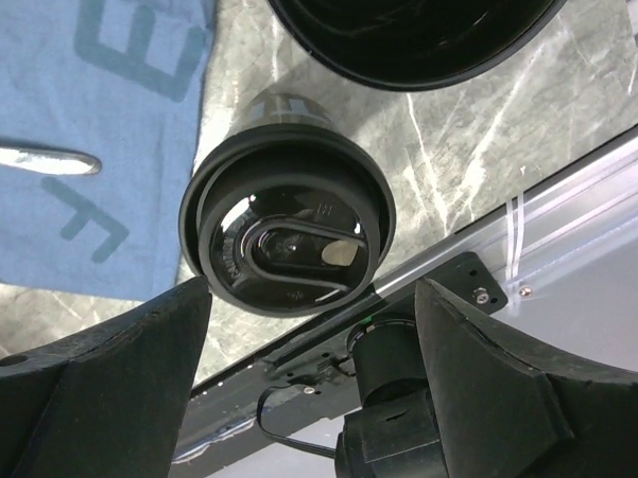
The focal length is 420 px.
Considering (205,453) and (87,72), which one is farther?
(205,453)

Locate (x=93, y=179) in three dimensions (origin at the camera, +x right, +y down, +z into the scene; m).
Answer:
(-0.134, -0.035, 0.249)

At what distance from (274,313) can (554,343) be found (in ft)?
1.078

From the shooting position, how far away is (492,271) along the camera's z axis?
32.5cm

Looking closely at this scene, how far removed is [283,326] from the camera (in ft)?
1.144

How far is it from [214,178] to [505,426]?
11.8 centimetres

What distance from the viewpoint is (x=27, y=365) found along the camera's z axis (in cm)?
7.3

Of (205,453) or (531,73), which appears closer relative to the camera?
(531,73)

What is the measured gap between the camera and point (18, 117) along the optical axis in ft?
0.737

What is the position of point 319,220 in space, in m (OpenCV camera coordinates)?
(0.000, -0.007, 0.157)

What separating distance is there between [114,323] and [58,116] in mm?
177

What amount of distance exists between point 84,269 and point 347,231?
0.210m

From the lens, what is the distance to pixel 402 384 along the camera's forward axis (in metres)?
0.292

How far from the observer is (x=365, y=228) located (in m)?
0.158

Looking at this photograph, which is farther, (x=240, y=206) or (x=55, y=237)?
(x=55, y=237)

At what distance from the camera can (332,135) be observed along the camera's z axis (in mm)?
148

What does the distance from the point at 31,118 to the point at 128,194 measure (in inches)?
2.47

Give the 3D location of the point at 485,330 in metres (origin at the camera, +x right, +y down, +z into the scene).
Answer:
(0.038, 0.021, 0.096)

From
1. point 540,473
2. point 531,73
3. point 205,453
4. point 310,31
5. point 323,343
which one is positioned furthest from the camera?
point 205,453

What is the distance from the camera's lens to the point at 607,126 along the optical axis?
10.24 inches

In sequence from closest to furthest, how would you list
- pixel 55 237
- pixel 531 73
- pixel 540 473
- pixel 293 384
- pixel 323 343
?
pixel 540 473 < pixel 531 73 < pixel 55 237 < pixel 323 343 < pixel 293 384

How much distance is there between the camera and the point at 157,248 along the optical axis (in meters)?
0.279

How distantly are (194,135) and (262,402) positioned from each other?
239mm
